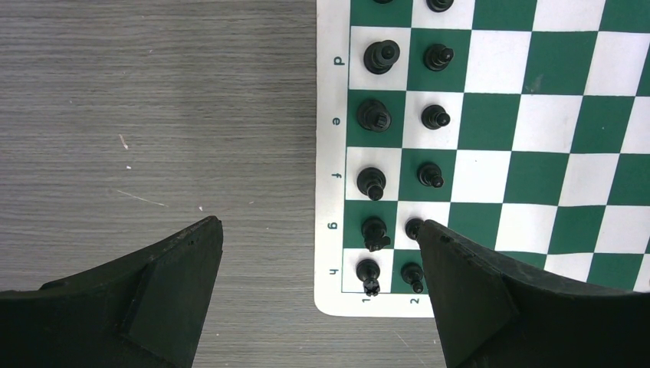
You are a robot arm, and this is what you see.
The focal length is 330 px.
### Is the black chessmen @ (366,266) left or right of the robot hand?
Right.

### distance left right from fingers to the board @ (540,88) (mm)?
Right: 140 millimeters.

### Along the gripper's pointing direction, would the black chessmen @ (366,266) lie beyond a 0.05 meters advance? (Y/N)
N.

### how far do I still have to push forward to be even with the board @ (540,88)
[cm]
9.9 centimeters.

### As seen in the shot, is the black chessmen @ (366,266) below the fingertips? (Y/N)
Y.

